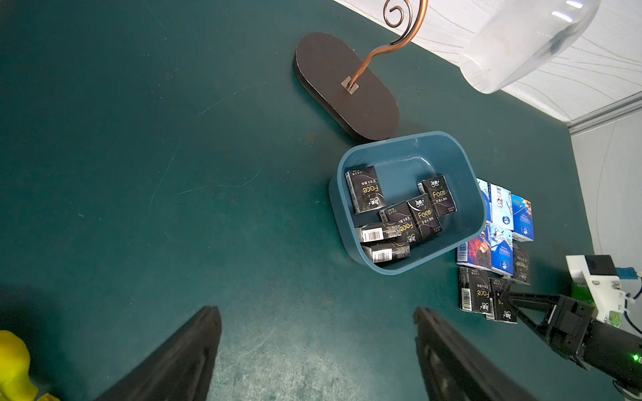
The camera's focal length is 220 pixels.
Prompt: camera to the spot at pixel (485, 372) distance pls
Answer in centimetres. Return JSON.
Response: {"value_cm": 6}

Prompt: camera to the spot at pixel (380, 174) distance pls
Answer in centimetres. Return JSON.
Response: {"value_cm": 37}

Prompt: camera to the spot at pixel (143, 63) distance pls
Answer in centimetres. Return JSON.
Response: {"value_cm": 30}

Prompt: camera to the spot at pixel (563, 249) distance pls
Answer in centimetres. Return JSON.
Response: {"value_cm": 47}

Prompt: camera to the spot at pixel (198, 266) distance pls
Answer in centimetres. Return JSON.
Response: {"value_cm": 27}

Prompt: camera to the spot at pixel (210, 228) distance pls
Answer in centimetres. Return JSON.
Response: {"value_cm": 28}

